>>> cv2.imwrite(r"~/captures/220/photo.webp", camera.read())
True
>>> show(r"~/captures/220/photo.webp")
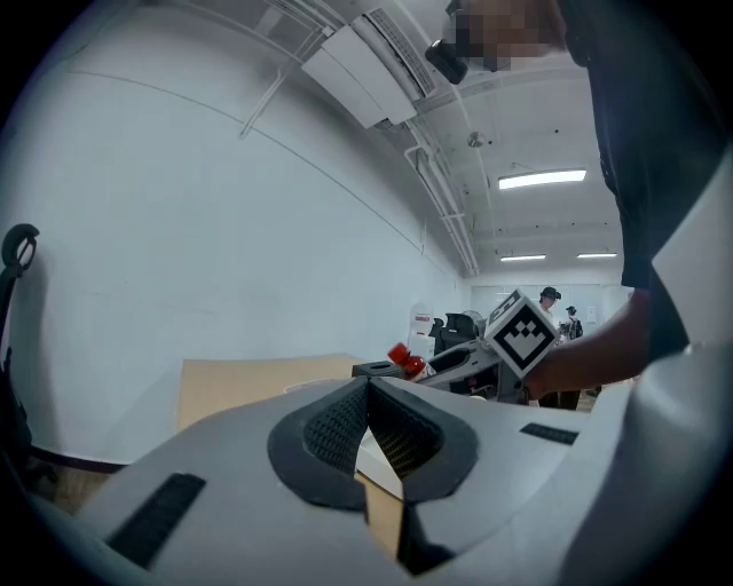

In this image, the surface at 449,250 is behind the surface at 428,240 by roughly 1.01 metres.
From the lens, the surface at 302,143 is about 1.02 metres away.
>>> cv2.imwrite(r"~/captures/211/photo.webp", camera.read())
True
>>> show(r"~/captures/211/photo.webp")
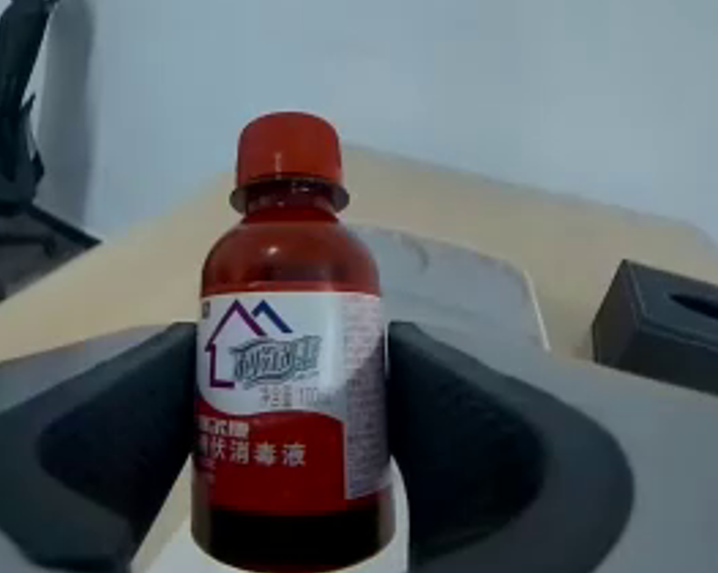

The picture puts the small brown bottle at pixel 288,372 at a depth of 0.09 metres.
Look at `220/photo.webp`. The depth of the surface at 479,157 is 1.48 metres.
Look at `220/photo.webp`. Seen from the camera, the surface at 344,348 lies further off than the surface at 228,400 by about 0.99 metres.
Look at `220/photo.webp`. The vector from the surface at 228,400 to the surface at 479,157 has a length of 2.77 metres.
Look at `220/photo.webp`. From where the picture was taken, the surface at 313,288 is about 1.16 metres away.
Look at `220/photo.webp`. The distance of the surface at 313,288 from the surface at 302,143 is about 1.12 metres.
